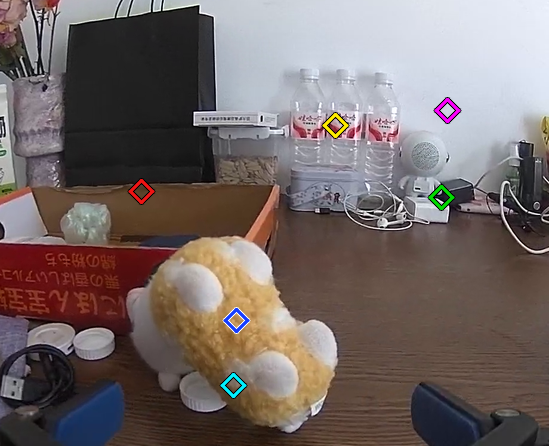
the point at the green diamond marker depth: 0.736 m
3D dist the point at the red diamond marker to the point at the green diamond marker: 0.502 m
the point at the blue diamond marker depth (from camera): 0.192 m
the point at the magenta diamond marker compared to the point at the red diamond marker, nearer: The point at the red diamond marker
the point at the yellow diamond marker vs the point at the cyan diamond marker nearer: The point at the cyan diamond marker
